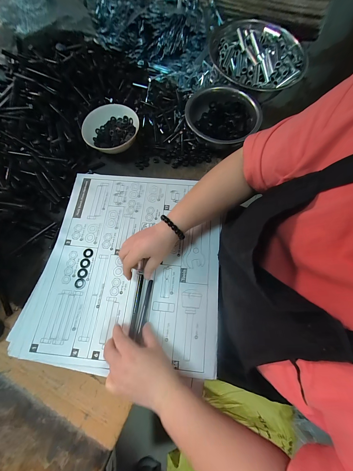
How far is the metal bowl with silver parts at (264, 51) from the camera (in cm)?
51.2
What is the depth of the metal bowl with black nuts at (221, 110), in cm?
47.7
